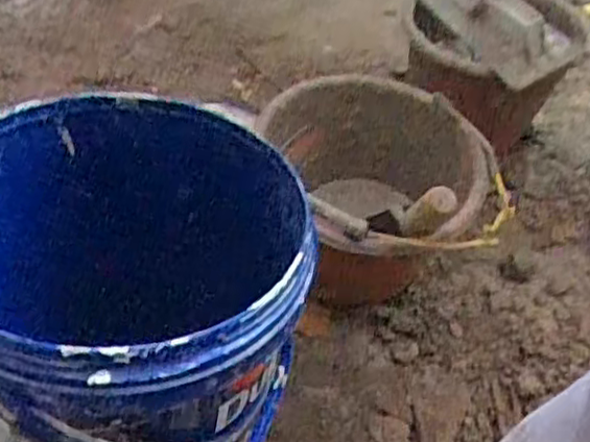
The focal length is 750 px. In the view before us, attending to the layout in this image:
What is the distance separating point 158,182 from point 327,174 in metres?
0.447

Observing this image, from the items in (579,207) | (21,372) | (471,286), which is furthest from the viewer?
(579,207)

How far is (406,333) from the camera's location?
35.33 inches

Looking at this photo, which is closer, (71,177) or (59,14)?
(71,177)

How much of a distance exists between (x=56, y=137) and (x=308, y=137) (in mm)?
381

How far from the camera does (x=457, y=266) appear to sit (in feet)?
3.158

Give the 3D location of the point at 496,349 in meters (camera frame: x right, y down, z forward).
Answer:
(0.239, 0.153, 0.892)

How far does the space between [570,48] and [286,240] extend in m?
0.537

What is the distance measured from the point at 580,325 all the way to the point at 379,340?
24.8 cm

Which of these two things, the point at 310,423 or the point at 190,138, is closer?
the point at 190,138

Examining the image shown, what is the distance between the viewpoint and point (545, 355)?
2.922 feet

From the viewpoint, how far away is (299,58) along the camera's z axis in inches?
49.57

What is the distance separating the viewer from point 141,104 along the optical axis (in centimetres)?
65.5

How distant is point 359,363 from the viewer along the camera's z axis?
2.864 ft

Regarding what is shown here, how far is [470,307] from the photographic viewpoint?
0.930 meters

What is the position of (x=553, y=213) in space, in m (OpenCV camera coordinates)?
(0.358, -0.011, 1.042)

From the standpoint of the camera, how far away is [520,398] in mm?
857

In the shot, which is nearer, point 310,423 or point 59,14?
point 310,423

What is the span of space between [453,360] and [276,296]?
0.437 metres

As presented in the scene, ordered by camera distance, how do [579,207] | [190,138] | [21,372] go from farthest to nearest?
[579,207], [190,138], [21,372]

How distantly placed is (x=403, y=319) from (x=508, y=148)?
1.081 feet

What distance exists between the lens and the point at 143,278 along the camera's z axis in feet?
2.284

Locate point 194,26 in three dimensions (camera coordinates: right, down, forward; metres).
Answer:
(-0.170, -0.330, 1.259)
